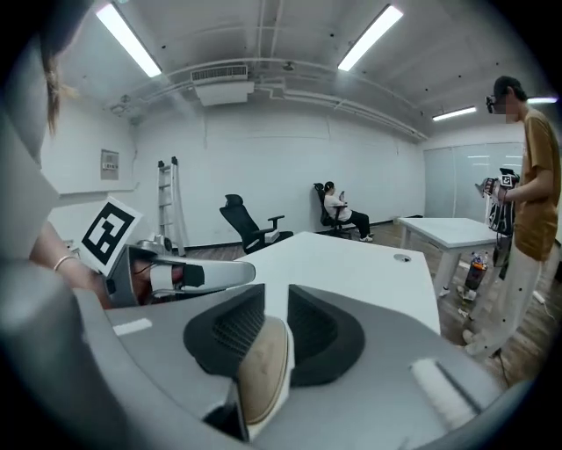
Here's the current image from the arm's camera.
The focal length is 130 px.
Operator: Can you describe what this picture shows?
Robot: A gripper holds a tan and white object near a white table in a white-walled room, with office chairs, a ladder and other people in the background.
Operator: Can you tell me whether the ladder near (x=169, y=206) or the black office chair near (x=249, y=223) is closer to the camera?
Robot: The black office chair
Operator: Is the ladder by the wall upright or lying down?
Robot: It is upright.
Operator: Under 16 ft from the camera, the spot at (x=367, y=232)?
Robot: Yes
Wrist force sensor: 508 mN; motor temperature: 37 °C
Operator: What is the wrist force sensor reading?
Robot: 508 mN
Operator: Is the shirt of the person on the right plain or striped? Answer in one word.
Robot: Plain
